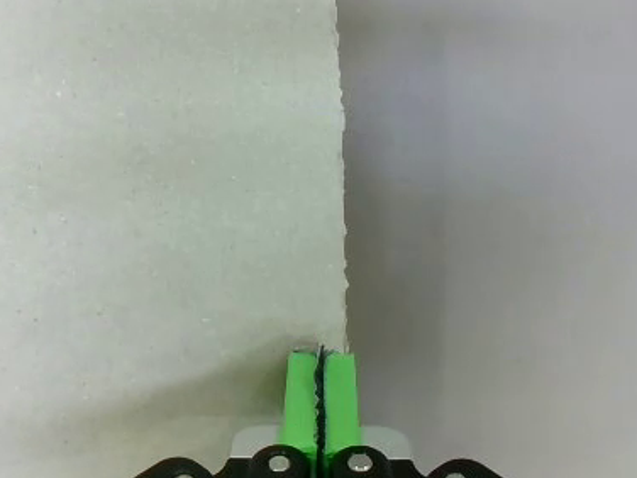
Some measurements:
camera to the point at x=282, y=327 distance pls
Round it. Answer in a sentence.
The point at x=282, y=327 lies at roughly 0.15 m from the camera.
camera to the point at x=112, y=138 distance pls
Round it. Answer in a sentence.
The point at x=112, y=138 lies at roughly 0.12 m from the camera.
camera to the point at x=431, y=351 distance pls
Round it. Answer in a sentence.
The point at x=431, y=351 lies at roughly 0.22 m from the camera.
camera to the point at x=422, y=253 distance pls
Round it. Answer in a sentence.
The point at x=422, y=253 lies at roughly 0.21 m from the camera.
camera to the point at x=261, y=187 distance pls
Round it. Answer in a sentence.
The point at x=261, y=187 lies at roughly 0.14 m from the camera.
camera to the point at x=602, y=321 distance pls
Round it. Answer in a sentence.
The point at x=602, y=321 lies at roughly 0.22 m from the camera.
